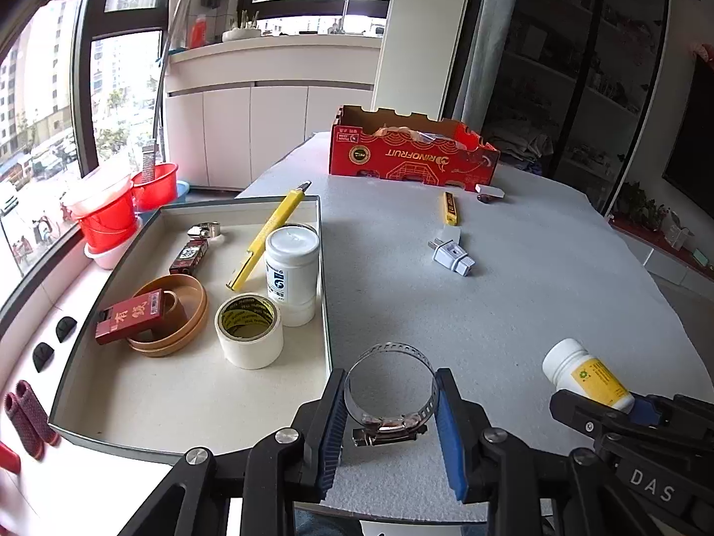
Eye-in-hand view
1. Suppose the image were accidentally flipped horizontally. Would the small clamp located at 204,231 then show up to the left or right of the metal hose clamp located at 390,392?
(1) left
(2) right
2
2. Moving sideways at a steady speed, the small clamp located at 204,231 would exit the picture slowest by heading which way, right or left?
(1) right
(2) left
1
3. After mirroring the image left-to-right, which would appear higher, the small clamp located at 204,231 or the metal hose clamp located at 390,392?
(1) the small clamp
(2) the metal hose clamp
1
